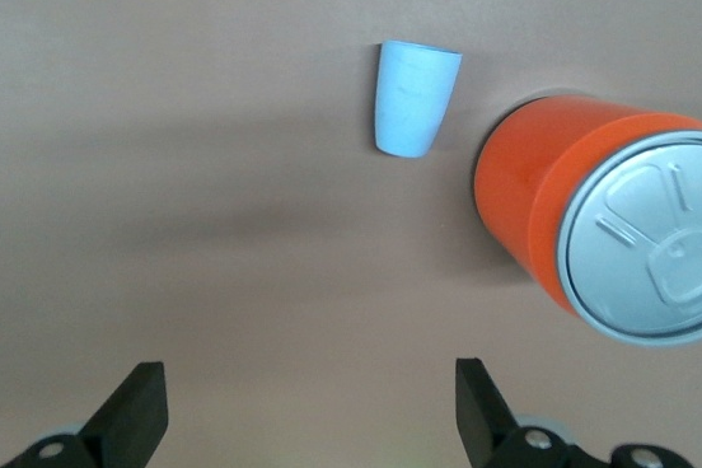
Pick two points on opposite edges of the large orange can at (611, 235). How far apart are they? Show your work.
Actual span: about 18.4 cm
Edge pixels: (611, 103), (611, 335)
Apparent span = 335 - 103 = 232 px
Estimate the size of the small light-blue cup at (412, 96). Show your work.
Actual span: about 10.6 cm
Edge pixels: (402, 155), (422, 46)
Apparent span = sqrt((422 - 402)^2 + (155 - 46)^2) = 111 px
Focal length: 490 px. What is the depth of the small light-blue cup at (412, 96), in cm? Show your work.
Distance from the camera = focal length * actual span / apparent span = 490 * 10.6 / 111 = 46.8 cm
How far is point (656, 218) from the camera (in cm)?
34.4
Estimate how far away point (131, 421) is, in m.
0.125
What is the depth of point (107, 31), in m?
0.503
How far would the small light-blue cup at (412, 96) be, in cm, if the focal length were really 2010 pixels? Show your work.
Distance from the camera = focal length * actual span / apparent span = 2010 * 10.6 / 111 = 191.9 cm
